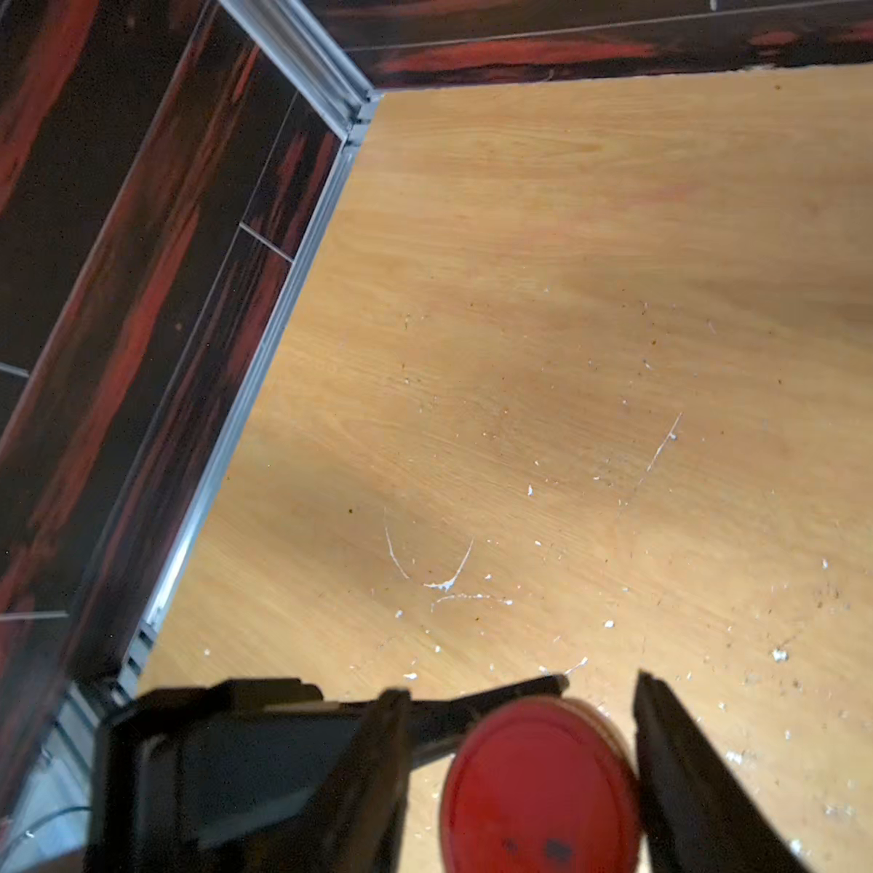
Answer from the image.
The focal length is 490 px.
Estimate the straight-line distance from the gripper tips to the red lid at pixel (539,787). 2.0 centimetres.
